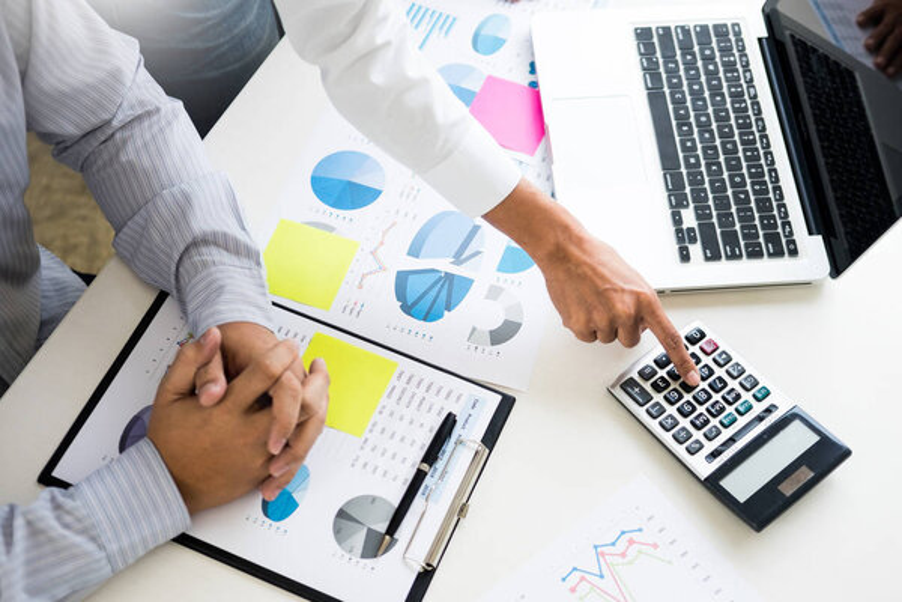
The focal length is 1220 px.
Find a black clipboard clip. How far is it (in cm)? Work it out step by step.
Location: (454, 506)
Endpoints: (418, 571), (480, 441)
Apparent span = √((480 - 418)² + (571 - 441)²) = 144 px
True span ≈ 11.9 cm
Distance from the camera = focal length × true span / apparent span = 1220 × 11.9 / 144 = 100.8 cm
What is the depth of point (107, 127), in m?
1.11
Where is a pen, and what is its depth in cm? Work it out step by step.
Location: (418, 479)
Endpoints: (378, 556), (453, 413)
Apparent span = √((453 - 378)² + (556 - 413)²) = 161 px
True span ≈ 13.6 cm
Distance from the camera = focal length × true span / apparent span = 1220 × 13.6 / 161 = 103.1 cm
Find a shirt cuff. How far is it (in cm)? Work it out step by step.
Location: (133, 504)
Endpoints: (128, 565), (139, 441)
Apparent span = √((139 - 128)² + (565 - 441)²) = 124 px
True span ≈ 9.9 cm
Distance from the camera = focal length × true span / apparent span = 1220 × 9.9 / 124 = 97.4 cm
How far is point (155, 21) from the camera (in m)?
1.31
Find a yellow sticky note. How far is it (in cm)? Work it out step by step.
Location: (351, 381)
Endpoints: (334, 337), (366, 429)
Apparent span = √((366 - 334)² + (429 - 337)²) = 97 px
True span ≈ 8.5 cm
Distance from the camera = focal length × true span / apparent span = 1220 × 8.5 / 97 = 106.9 cm
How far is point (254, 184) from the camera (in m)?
1.17
